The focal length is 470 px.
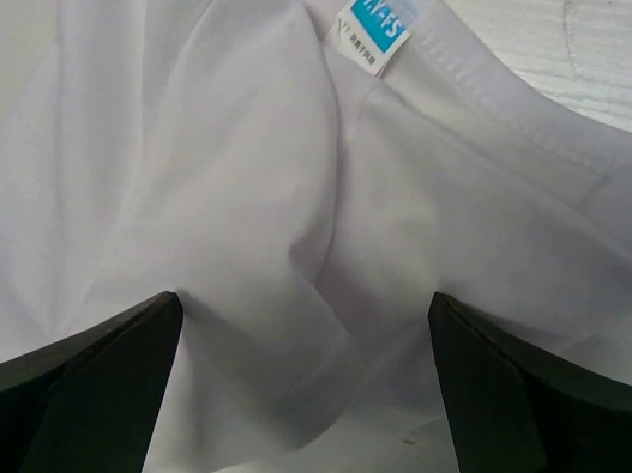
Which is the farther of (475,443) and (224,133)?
(224,133)

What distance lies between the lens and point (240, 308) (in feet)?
0.494

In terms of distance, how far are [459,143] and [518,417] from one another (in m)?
0.084

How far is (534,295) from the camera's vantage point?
0.134 meters

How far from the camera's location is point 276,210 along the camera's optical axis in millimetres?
143

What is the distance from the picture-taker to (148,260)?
0.549ft

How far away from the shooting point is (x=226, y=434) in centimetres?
16.1

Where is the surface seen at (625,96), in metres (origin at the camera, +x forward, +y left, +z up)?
(0.124, -0.083, 0.037)

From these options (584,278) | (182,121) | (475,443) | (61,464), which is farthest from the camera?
(182,121)

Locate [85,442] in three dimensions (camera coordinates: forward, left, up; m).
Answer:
(0.091, 0.045, -0.041)

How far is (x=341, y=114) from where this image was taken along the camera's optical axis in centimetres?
14.7

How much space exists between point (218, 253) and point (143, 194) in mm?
40

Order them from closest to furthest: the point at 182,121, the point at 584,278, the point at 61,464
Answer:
the point at 61,464
the point at 584,278
the point at 182,121

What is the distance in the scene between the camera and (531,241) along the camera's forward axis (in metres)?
0.135

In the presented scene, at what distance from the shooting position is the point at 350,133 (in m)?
0.147

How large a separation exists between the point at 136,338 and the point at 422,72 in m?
0.113

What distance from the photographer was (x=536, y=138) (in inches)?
5.28

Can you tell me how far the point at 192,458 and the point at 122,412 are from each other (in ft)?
0.215

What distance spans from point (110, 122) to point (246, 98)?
0.208 feet

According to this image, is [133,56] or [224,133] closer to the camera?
[224,133]

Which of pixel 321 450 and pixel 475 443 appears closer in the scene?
pixel 475 443

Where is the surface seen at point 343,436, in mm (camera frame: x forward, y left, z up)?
(167, -10, -73)

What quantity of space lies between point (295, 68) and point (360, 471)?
0.464ft
